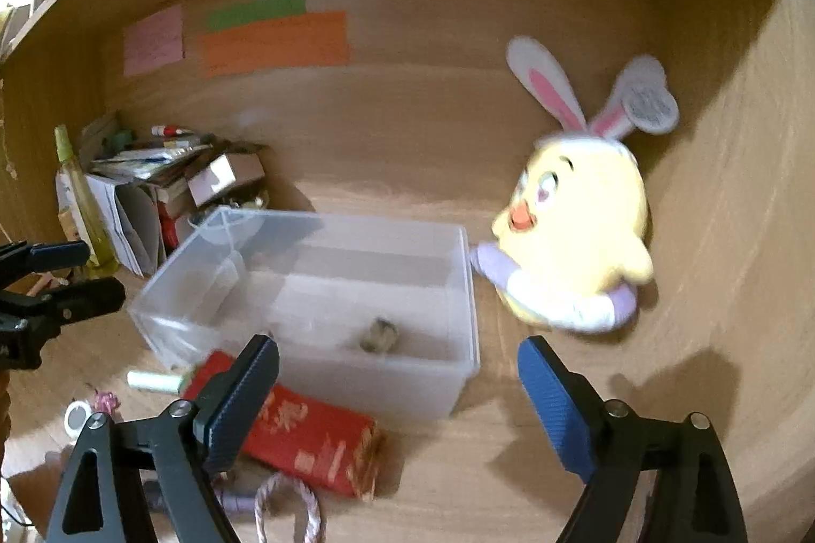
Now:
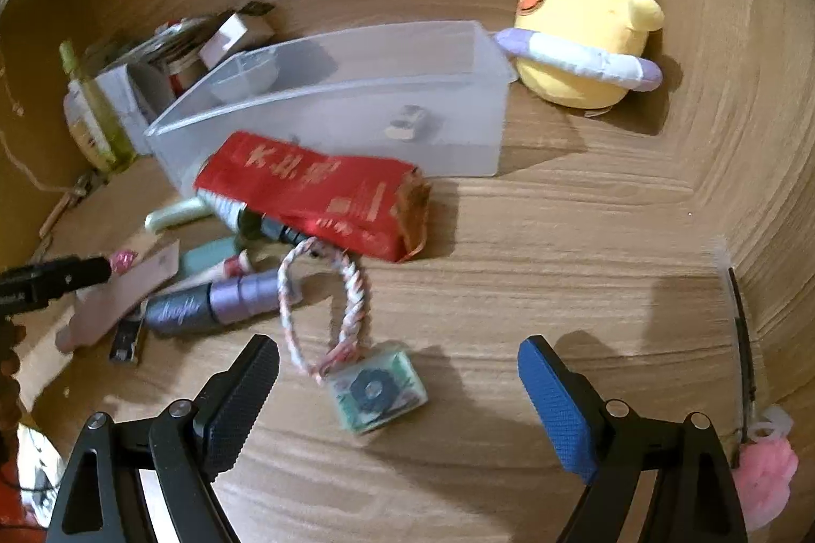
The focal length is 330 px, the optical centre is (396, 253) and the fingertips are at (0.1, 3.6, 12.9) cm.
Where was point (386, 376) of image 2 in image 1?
out of view
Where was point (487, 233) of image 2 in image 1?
[428, 479]
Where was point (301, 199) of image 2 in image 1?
[272, 443]
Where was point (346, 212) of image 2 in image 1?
[310, 471]
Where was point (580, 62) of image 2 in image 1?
[553, 318]
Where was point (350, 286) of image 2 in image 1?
[310, 512]
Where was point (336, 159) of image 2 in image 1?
[303, 402]
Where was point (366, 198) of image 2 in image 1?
[328, 457]
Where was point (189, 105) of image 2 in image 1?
[172, 274]
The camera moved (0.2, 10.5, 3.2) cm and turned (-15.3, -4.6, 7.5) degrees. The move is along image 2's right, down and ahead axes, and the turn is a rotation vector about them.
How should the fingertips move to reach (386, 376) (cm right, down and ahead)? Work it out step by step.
Same point in image 1: out of view, so can't triangulate
Estimated depth ≈ 12.5 cm
Right of the camera ≈ -0.4 cm
Down from the camera ≈ 4.9 cm
From the fingertips = (right, down, depth) - fingertips = (-0.4, 4.9, 12.5) - (0.1, 3.6, 12.9) = (-0.5, 1.3, -0.4) cm
Between the fingers? maybe
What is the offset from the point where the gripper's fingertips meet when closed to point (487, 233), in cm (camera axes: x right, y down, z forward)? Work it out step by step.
Same point in image 1: (428, 479)
Lens distortion: too large to triangulate
Estimated depth ≈ 18.1 cm
Right of the camera ≈ 5.2 cm
Down from the camera ≈ -1.2 cm
From the fingertips = (right, down, depth) - fingertips = (5.2, -1.2, 18.1) - (0.1, 3.6, 12.9) = (5.1, -4.8, 5.2) cm
Between the fingers? no
